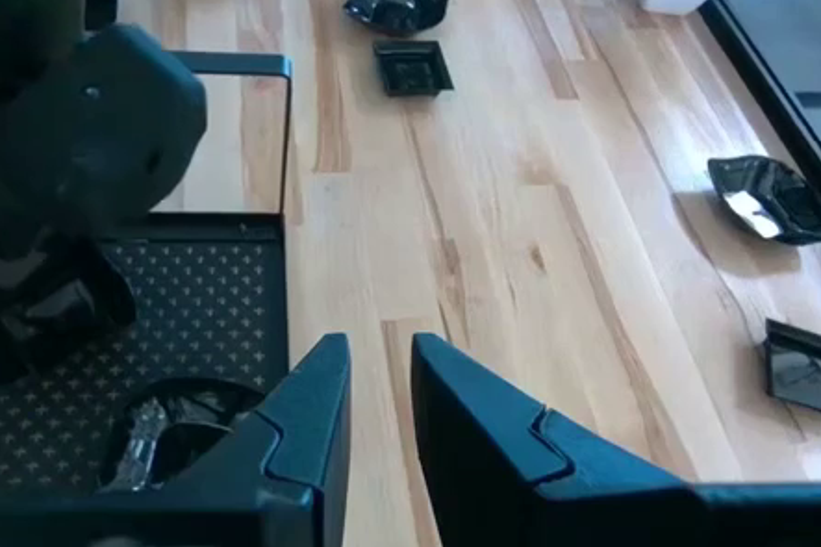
Looking at the square black mini plate @ (416,75), how wide is it?
=> about 5.9cm
